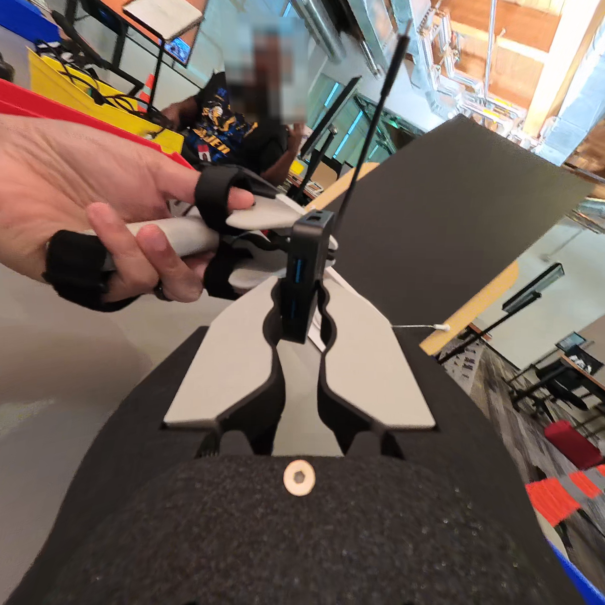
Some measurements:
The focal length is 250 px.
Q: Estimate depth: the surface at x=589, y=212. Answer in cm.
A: 403.4 cm
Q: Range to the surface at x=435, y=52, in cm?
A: 387.1 cm
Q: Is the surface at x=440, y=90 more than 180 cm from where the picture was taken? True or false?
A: true
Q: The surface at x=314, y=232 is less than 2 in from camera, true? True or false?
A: false
